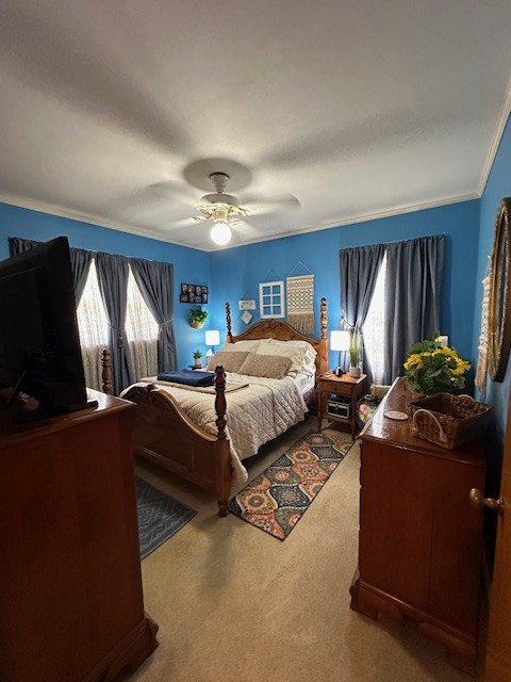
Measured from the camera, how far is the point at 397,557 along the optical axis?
126 cm

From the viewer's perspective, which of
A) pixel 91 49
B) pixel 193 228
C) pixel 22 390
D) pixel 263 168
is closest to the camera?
pixel 22 390

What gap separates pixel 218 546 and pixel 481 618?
4.50 ft

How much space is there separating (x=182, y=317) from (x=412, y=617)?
4126mm

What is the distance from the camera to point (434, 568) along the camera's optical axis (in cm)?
118

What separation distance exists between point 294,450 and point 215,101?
287 cm

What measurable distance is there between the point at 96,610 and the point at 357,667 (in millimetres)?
1065

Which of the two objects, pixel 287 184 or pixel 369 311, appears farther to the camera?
pixel 369 311

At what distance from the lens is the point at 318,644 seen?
1.25 meters

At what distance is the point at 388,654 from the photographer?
120cm

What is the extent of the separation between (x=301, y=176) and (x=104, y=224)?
248 cm

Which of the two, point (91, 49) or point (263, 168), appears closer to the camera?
point (91, 49)

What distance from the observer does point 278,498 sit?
2205mm

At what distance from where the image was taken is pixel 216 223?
2.59 meters

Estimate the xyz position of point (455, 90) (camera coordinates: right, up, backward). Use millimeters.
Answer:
(1057, 1327, -1499)

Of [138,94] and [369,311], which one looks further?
[369,311]

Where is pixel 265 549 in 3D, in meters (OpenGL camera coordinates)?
(0.06, -1.28, -1.75)

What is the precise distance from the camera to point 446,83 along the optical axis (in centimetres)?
146

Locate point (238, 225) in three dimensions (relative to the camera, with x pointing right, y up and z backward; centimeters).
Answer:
(-22, 151, -370)

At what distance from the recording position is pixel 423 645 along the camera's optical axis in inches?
48.7

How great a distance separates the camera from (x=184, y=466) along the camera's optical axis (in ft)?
7.30

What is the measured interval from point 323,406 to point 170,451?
1.84 m

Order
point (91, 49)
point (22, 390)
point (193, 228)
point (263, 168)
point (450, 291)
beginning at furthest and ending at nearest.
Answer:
point (193, 228), point (450, 291), point (263, 168), point (91, 49), point (22, 390)
